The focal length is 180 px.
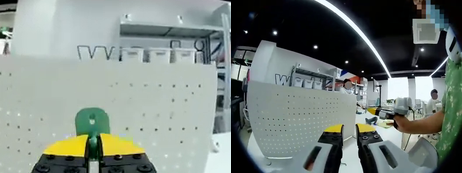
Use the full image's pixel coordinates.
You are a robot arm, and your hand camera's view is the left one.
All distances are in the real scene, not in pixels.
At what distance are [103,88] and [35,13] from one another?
2691mm

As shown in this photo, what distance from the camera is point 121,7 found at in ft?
8.955

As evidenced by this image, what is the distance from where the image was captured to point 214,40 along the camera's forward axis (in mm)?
2681

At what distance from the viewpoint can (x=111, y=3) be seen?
2730 mm

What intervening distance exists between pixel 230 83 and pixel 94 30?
2128 millimetres

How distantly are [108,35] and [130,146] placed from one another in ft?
9.014

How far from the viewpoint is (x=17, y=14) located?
247.7 cm

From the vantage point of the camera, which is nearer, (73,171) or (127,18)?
(73,171)

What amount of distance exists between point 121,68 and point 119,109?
0.071 meters

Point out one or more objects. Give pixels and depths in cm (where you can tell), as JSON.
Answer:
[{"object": "mounting plate", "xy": [74, 113]}, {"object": "green hook assembly", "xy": [92, 122], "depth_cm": 13.6}]

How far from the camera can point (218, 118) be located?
203.6 centimetres

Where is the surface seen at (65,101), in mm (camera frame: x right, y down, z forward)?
(-88, 27, 321)

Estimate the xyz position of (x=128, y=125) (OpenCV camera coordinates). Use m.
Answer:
(0.023, 0.069, 0.320)

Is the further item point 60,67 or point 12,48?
point 12,48

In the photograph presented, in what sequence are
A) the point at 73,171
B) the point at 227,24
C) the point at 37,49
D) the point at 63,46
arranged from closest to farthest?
1. the point at 73,171
2. the point at 227,24
3. the point at 37,49
4. the point at 63,46

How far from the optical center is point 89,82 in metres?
0.319

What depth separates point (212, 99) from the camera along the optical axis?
0.317 m

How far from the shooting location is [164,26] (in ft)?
7.259
